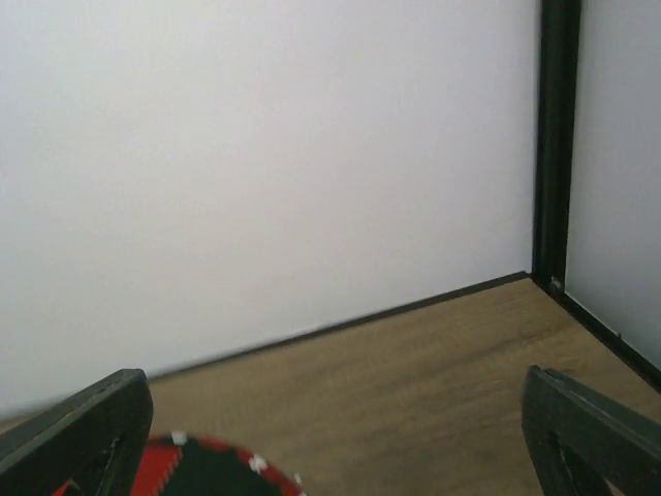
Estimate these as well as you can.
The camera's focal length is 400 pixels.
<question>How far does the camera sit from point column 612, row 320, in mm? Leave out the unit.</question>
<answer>435</answer>
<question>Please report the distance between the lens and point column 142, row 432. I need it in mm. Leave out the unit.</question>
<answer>92</answer>
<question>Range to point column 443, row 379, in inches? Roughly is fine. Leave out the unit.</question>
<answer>15</answer>
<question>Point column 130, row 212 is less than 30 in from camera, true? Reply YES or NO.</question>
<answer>YES</answer>
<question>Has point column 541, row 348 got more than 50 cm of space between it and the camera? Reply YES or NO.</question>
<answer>NO</answer>
